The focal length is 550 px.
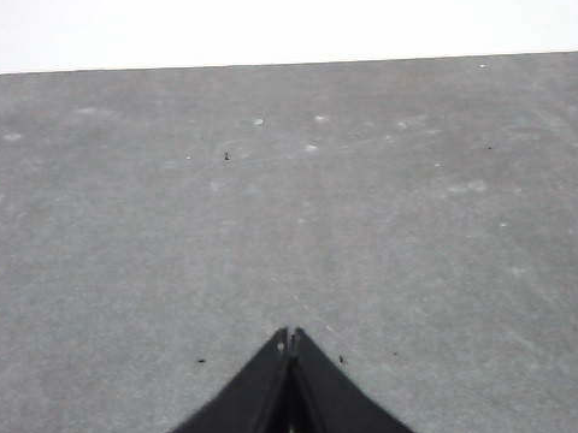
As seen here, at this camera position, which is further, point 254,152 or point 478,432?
point 254,152

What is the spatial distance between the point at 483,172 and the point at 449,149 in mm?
47

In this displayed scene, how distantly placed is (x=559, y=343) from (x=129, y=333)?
229 mm

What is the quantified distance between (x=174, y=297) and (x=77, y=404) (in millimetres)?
84

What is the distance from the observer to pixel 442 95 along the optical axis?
0.602m

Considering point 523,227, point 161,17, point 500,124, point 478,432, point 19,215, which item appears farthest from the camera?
point 161,17

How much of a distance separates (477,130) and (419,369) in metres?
0.314

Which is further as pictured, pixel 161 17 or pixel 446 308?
pixel 161 17

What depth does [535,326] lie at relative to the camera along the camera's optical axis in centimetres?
29.5

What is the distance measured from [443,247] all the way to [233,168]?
0.194 metres

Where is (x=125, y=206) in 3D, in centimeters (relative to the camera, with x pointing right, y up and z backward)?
(-12.5, 0.8, -41.9)

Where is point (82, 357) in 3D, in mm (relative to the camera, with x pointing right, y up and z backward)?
(-108, -75, -286)

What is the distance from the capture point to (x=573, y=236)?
367mm

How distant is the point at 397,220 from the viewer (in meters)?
0.390

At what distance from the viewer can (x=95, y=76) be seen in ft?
2.297

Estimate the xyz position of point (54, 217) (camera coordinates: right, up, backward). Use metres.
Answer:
(-0.174, -0.001, -0.408)

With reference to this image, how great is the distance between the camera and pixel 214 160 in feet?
1.584

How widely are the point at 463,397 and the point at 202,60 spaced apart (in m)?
0.572

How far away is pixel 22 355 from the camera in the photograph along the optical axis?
0.289 m

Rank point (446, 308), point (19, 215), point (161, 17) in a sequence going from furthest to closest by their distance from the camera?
point (161, 17), point (19, 215), point (446, 308)

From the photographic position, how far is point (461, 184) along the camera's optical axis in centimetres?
43.2

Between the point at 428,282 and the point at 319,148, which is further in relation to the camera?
the point at 319,148

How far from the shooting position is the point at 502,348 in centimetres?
28.2
